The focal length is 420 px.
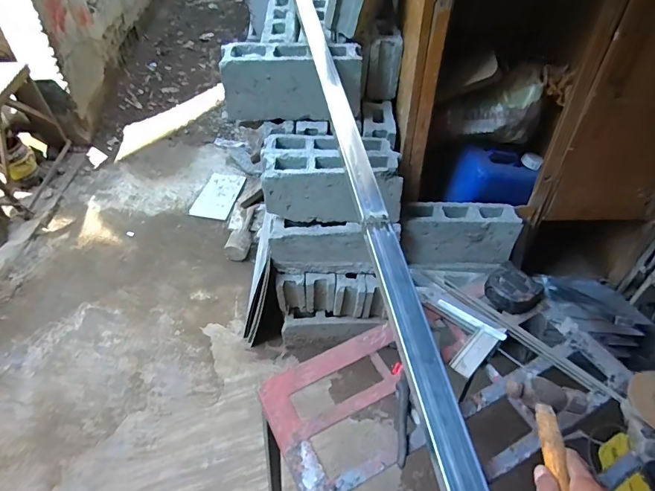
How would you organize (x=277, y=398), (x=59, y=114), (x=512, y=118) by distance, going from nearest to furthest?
1. (x=277, y=398)
2. (x=512, y=118)
3. (x=59, y=114)

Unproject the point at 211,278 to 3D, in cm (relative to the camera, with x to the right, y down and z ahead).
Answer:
(-52.0, 14.9, 187.6)

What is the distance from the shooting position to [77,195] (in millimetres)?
2185

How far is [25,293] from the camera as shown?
5.738ft

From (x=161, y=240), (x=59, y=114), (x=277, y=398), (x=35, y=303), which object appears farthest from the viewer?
(x=59, y=114)

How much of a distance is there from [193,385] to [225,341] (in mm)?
203

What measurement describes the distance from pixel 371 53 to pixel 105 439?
4.911 feet

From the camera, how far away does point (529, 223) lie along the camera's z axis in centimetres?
141.6

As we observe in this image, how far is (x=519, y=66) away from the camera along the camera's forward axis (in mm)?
1296

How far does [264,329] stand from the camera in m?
1.626

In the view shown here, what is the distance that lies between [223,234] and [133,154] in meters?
0.952

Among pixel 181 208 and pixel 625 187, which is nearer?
pixel 625 187

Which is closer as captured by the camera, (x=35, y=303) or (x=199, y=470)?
(x=199, y=470)

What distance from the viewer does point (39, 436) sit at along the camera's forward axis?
1.368m

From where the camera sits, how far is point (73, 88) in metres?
2.331

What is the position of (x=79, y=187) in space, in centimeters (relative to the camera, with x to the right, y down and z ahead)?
(-134.1, -31.6, 225.6)

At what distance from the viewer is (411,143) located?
1.226 m

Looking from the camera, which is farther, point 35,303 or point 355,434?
point 35,303

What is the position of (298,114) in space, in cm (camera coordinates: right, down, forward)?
(-8.7, -39.9, 126.7)

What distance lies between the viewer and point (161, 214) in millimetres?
2148

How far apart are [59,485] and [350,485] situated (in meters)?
1.205

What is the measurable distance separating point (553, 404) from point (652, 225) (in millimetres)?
1291

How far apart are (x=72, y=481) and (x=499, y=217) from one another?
5.107 ft
